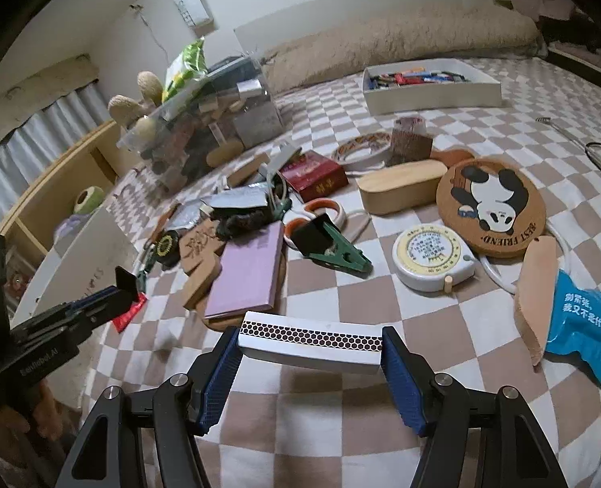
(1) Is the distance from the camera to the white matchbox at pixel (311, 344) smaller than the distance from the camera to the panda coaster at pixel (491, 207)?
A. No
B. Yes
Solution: B
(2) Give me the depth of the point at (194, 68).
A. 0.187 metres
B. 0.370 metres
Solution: B
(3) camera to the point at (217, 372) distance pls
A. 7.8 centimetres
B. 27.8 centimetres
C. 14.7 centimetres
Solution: A
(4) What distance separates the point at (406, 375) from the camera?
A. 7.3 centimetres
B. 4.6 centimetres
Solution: A
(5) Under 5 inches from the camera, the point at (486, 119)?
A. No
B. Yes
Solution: A
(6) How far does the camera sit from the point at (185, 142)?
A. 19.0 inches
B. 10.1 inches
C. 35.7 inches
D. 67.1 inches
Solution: A
